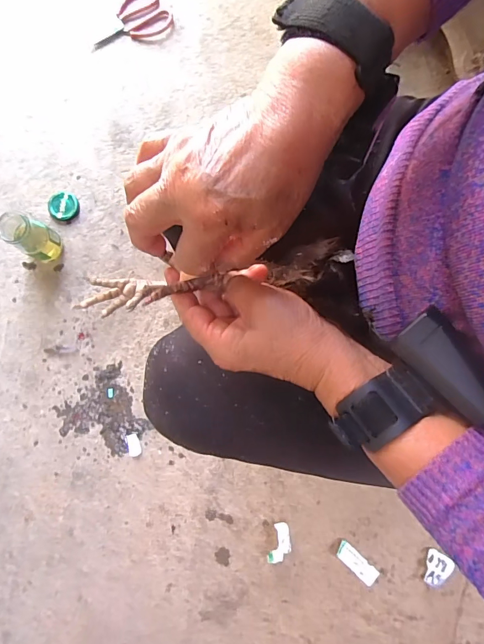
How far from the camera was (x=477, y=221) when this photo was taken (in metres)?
0.207

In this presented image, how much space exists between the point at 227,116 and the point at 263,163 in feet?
0.142

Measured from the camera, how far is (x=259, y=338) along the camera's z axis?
0.850 feet

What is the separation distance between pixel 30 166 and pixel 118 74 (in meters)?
0.255

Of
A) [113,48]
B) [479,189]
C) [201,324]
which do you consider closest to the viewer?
[479,189]

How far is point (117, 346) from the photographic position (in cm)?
72.1

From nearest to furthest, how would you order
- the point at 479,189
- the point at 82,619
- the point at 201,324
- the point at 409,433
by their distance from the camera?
the point at 479,189 < the point at 409,433 < the point at 201,324 < the point at 82,619

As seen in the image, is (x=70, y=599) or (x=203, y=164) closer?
(x=203, y=164)

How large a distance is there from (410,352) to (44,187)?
737 millimetres

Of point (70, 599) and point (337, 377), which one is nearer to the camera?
point (337, 377)

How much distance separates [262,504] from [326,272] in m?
0.528

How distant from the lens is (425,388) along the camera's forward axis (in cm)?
24.0

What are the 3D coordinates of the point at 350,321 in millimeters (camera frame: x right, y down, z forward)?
(79, -1, 289)

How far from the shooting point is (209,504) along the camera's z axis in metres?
0.708

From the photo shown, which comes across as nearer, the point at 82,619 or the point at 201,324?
the point at 201,324

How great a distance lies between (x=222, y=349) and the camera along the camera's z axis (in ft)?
0.884

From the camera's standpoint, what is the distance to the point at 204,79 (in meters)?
0.798

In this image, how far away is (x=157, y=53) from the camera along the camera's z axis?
79.1cm

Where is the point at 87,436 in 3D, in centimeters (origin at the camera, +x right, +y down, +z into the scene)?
(-27.5, 20.3, 70.4)

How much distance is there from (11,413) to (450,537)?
2.314 ft

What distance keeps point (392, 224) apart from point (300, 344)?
0.113 meters

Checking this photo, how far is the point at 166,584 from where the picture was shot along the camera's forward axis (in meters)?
0.685

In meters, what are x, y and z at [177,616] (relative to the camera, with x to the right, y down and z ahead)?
(-0.111, 0.505, 0.682)
